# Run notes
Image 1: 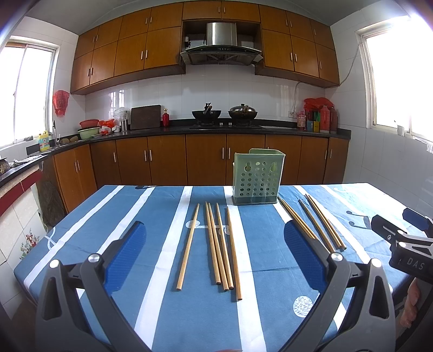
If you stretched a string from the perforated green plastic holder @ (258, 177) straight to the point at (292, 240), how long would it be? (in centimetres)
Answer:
33 cm.
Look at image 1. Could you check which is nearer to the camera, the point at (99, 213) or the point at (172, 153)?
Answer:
The point at (99, 213).
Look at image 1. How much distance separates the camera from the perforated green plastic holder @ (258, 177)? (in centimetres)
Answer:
42 cm.
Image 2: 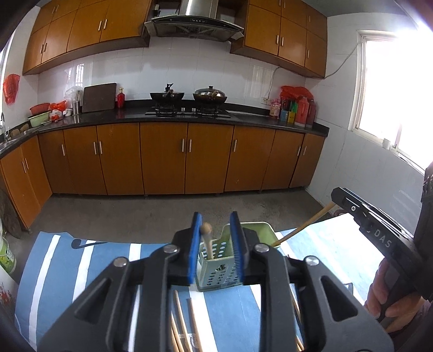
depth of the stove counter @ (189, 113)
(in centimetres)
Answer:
130 cm.
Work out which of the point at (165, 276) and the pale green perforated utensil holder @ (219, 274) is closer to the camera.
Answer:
The point at (165, 276).
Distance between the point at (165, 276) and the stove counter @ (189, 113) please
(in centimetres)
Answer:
138 cm.
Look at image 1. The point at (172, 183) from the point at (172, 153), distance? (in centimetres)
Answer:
31 cm.
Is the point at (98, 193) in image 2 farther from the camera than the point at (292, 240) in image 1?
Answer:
Yes.
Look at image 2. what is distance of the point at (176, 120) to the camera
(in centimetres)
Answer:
119 cm.
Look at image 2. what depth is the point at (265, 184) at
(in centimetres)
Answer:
172 cm.
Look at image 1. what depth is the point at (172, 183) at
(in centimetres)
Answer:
165 cm.
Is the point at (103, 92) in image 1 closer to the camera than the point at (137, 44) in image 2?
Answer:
No.
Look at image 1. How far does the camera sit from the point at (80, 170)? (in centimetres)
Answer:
132 cm.
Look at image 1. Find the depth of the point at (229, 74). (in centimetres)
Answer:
181 cm.
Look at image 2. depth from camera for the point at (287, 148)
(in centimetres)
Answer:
155 cm.
